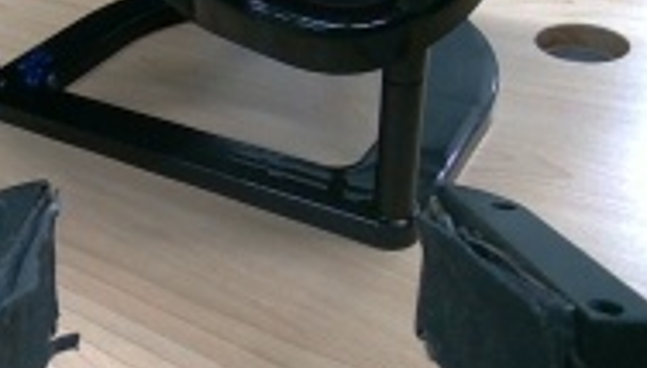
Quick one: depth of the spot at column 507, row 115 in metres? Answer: 0.410
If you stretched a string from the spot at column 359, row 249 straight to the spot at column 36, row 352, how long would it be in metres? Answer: 0.248
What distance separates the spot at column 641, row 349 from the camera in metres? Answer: 0.076
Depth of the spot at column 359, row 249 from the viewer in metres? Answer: 0.328
